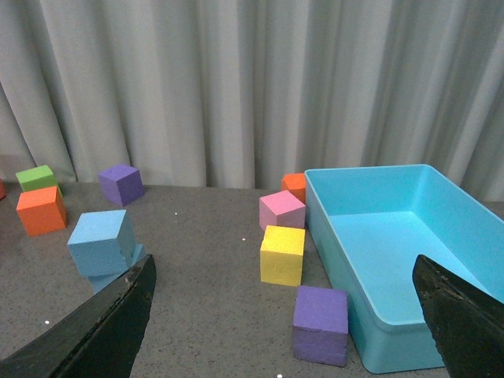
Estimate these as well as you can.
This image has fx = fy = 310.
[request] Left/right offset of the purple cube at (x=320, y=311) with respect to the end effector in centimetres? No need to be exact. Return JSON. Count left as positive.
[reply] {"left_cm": -7}
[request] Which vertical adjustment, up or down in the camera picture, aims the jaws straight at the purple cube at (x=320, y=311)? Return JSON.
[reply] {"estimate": "down"}
